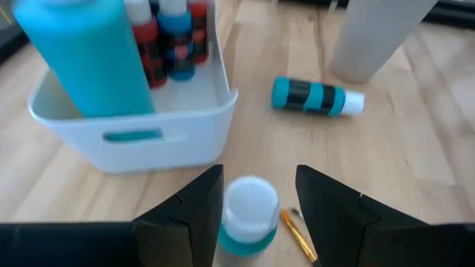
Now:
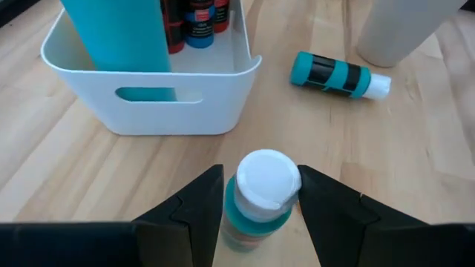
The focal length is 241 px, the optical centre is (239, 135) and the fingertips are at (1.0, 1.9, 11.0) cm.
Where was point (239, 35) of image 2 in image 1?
[219, 65]
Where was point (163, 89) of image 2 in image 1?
[148, 129]
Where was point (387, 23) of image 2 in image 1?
[354, 44]
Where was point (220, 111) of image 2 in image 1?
[203, 143]
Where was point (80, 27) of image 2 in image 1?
[66, 86]
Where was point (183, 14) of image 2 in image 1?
[164, 51]
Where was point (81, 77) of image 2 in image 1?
[69, 127]
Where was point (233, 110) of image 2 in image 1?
[216, 141]
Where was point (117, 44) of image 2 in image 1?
[101, 94]
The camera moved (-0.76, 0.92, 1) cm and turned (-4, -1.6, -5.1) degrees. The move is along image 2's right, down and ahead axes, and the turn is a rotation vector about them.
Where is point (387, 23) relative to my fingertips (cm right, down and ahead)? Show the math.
In image 1: (354, 44)
Lens distortion: small
Corrected for the turn = (354, 44) rotated by (4, 1.6, 5.1) degrees = (375, 34)
Parallax in x = 375 − 387 = -12 px
Pixels from centre = 375 − 239 = 136 px
Depth = (focal length × move right − pixels from centre × move ahead) ÷ parallax = (241 × (-0.76) − 136 × 1) ÷ (-12) = (-183.16 − 136) ÷ (-12) = -319.16 ÷ (-12) = 26.6 cm
Right of the camera ≈ 16.5 cm
Down from the camera ≈ -12.6 cm
From the fingertips = (right, down, depth) − fingertips = (16.5, -12.6, 26.6) − (1.0, 1.9, 11.0) = (15.5, -14.5, 15.6) cm
Would the fingertips close on that exact spot? no
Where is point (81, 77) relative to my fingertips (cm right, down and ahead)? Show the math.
In image 1: (69, 127)
Lens distortion: small
Corrected for the turn = (69, 127) rotated by (4, 1.6, 5.1) degrees = (80, 96)
Parallax in y = 96 − 77 = 19 px
Pixels from centre = 96 − 135 = -39 px
Depth = (focal length × move down − pixels from centre × move ahead) ÷ parallax = (241 × 0.92 − (-39) × 1) ÷ 19 = (221.72 − (-39)) ÷ 19 = 260.72 ÷ 19 = 13.7 cm
Right of the camera = (x − centre x) × depth ÷ focal length = (81 − 239) × 13.7 ÷ 241 = -9.0 cm
Down from the camera = (y − centre y) × depth ÷ focal length = (77 − 135) × 13.7 ÷ 241 = -3.3 cm
From the fingertips = (right, down, depth) − fingertips = (-9.0, -3.3, 13.7) − (1.0, 1.9, 11.0) = (-10.0, -5.2, 2.7) cm
Would the fingertips close on that exact spot? no
